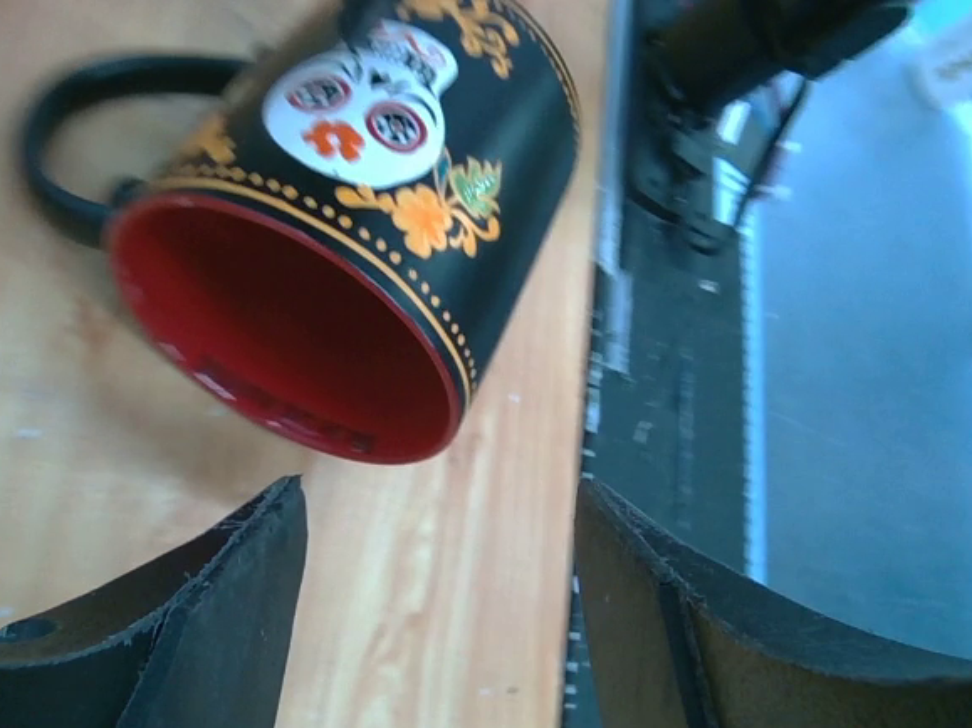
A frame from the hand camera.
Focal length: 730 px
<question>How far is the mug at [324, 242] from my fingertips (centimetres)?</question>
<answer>The mug at [324, 242] lies roughly 5.8 cm from the fingertips.</answer>
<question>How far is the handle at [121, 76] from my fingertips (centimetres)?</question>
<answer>The handle at [121, 76] lies roughly 18.5 cm from the fingertips.</answer>
